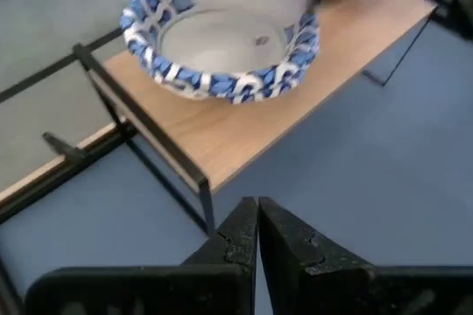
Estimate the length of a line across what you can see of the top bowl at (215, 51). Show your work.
True span ~ 15.9 cm
Edges: (126, 41), (310, 63)
Span in the image = sqrt((310 - 126)**2 + (63 - 41)**2) = 185 px
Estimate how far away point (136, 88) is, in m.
0.299
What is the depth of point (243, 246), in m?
0.067
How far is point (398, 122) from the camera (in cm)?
47.9
